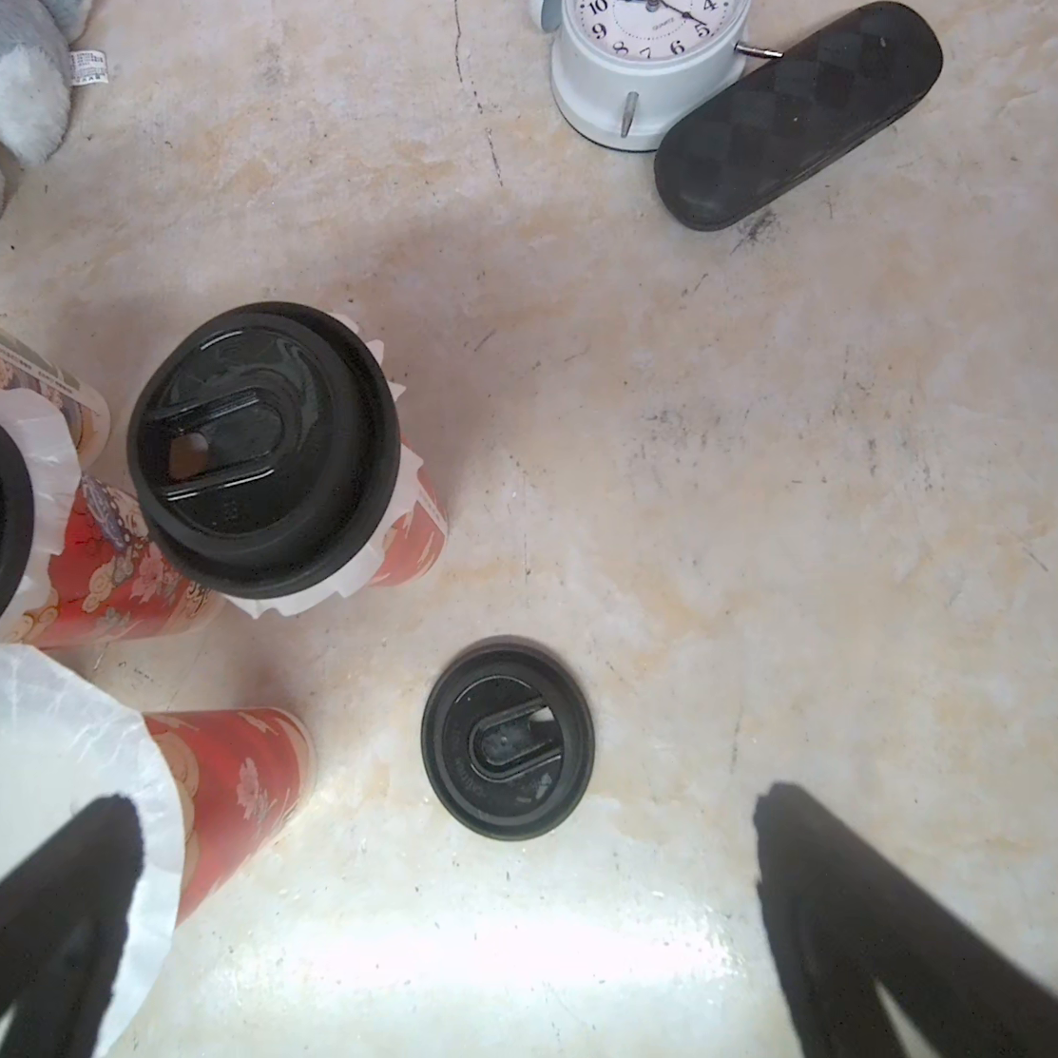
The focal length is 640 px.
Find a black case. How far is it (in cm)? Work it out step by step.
Pixel: (797, 113)
Edges: (764, 64), (828, 166)
Apparent size = sqrt((828 - 764)^2 + (166 - 64)^2) = 120 px
Physical size ≈ 6.4 cm
Distance = focal length * physical size / apparent size = 640 * 6.4 / 120 = 34.1 cm
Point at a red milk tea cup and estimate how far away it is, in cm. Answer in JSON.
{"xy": [244, 772], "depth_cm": 26.6}
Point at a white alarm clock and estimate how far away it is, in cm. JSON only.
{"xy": [648, 10], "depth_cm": 36.5}
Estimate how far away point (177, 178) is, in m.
0.458
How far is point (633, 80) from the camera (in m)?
0.360
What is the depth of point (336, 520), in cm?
18.9
